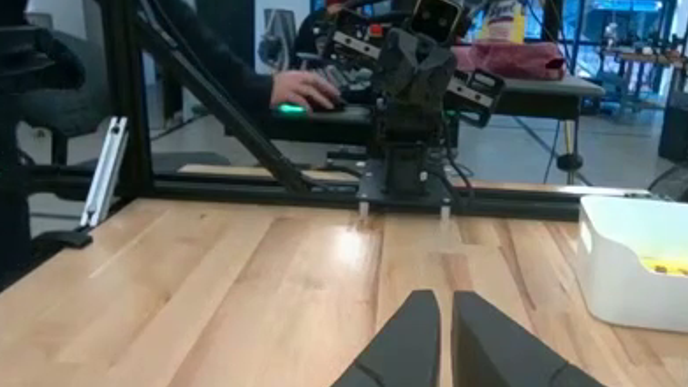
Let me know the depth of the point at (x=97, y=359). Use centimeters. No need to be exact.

42 centimeters

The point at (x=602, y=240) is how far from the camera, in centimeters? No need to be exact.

47 centimeters

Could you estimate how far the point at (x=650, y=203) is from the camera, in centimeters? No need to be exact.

56 centimeters

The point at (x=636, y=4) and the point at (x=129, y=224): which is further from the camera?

the point at (x=636, y=4)

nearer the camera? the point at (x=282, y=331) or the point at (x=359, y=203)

the point at (x=282, y=331)

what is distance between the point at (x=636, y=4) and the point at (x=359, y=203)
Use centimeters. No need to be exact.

517 centimeters

